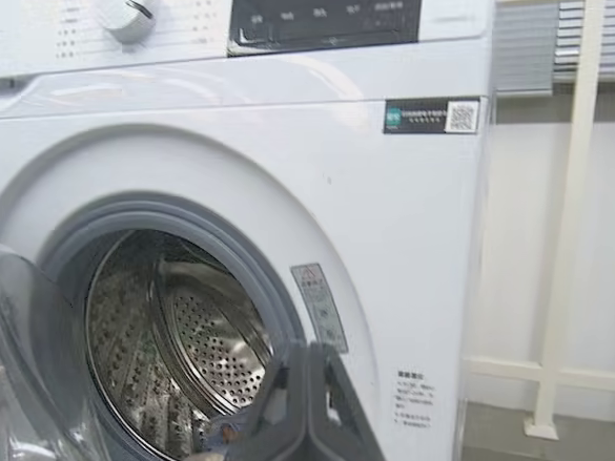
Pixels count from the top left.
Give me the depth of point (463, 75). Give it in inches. 14.6 in
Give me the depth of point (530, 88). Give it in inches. 44.1 in
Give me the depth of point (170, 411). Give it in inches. 27.2 in
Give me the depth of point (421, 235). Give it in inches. 15.2 in
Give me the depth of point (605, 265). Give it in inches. 44.6 in
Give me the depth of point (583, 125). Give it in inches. 39.1 in
